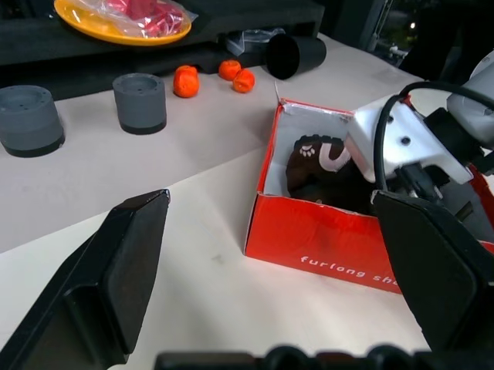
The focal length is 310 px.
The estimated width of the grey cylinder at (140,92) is 59 mm.
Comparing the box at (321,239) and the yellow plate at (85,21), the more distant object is the yellow plate.
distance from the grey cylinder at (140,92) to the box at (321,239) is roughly 277 mm
